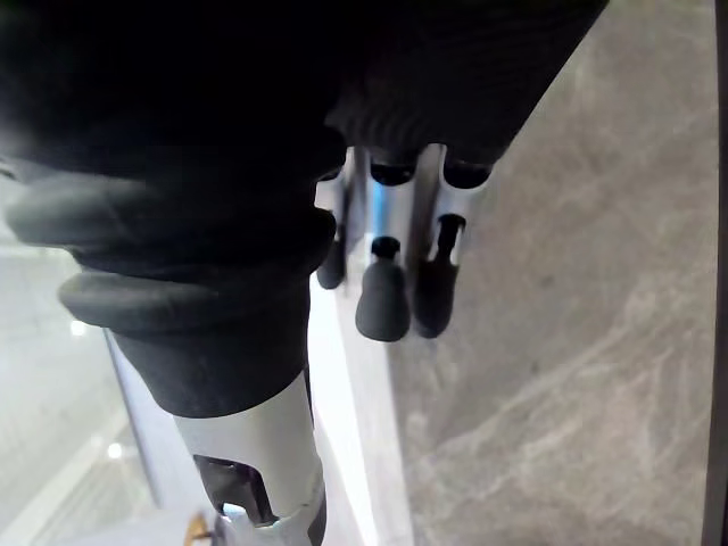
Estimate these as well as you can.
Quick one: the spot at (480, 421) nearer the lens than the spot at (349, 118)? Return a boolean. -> False
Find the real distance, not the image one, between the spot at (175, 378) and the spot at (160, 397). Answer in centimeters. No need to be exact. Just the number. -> 1
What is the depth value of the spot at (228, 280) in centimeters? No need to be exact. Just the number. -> 5
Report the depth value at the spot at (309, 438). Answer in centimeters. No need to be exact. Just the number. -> 9
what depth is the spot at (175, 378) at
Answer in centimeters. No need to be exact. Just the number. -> 6
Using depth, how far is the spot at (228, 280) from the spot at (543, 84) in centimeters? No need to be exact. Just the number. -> 7
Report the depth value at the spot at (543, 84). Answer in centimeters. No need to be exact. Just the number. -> 6
